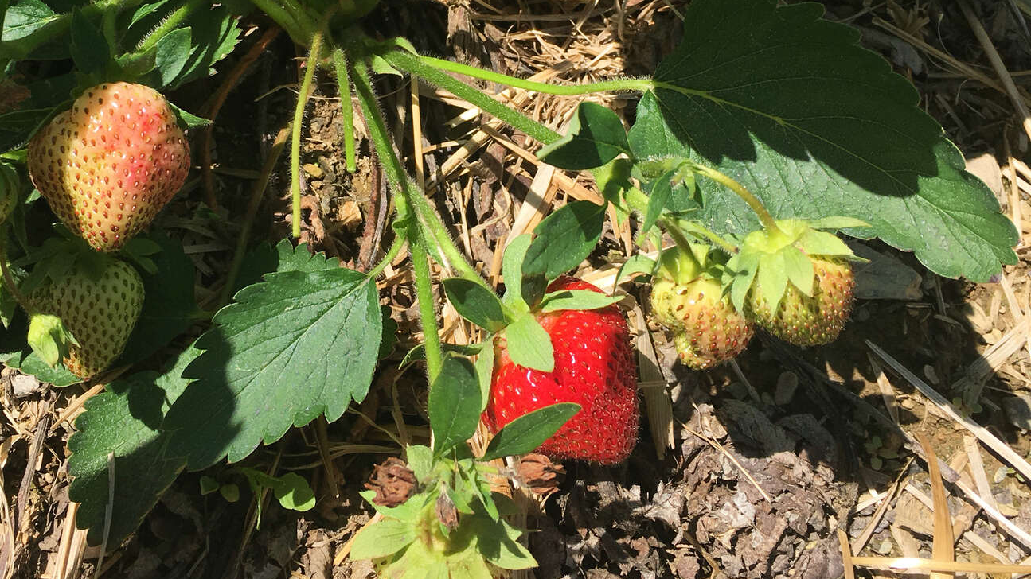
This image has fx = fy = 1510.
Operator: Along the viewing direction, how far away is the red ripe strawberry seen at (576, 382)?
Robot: 270 mm
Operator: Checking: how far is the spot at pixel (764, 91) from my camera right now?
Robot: 277 mm
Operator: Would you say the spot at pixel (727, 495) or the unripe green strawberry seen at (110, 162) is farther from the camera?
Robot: the spot at pixel (727, 495)
